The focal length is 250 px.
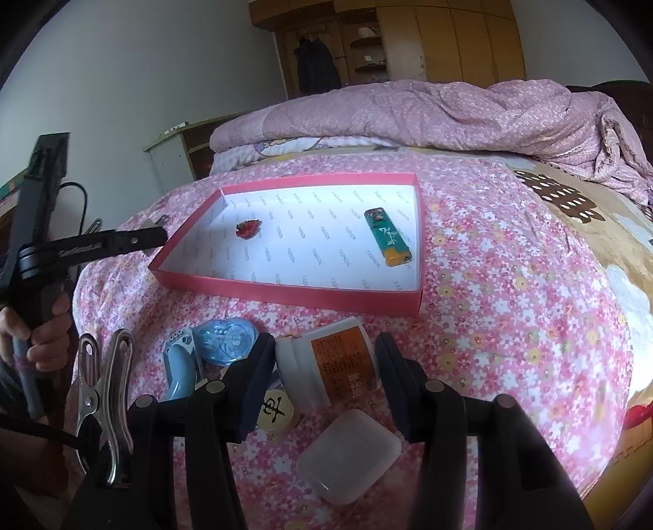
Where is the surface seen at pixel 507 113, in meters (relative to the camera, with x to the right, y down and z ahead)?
(0.463, -0.412, 0.414)

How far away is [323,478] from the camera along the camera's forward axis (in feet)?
0.334

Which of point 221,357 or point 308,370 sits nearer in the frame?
point 308,370

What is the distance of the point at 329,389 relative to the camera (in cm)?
10.5

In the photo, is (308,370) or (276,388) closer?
(308,370)

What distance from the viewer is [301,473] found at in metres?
0.107

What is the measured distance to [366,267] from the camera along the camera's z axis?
21.8 cm

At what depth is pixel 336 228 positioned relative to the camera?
264 millimetres

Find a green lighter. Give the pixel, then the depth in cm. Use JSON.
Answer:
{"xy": [388, 237], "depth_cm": 22.2}

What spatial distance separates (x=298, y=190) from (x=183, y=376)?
259 mm

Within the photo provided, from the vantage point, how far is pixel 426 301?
183 mm

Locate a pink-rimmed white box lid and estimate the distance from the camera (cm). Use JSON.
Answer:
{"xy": [286, 292], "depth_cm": 18.8}

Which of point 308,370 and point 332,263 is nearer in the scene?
point 308,370

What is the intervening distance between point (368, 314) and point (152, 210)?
58.1 cm

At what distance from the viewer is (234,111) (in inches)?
78.98

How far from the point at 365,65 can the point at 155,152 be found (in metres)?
2.674

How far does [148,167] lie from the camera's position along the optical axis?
1276mm

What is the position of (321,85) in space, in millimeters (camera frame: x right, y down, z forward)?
(-64, -2472, 2601)

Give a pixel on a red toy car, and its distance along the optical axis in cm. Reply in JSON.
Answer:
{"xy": [247, 228], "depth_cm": 27.8}

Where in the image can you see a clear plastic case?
(349, 457)

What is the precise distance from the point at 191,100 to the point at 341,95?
159.9 centimetres

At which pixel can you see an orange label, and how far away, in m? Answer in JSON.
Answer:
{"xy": [331, 363], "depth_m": 0.106}
